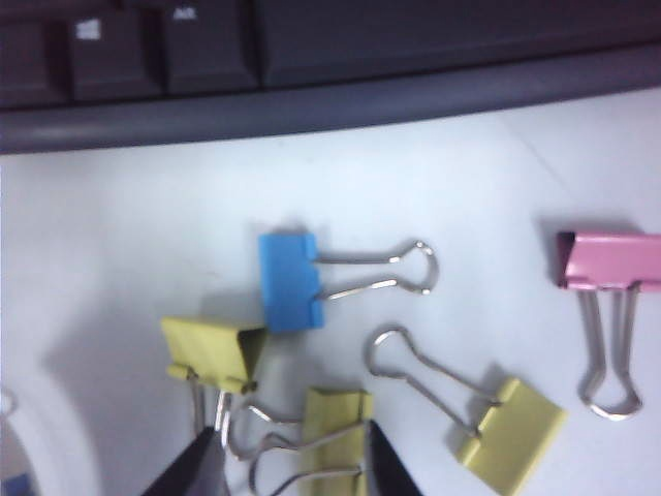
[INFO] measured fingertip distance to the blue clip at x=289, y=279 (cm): 4
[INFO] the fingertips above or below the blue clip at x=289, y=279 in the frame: below
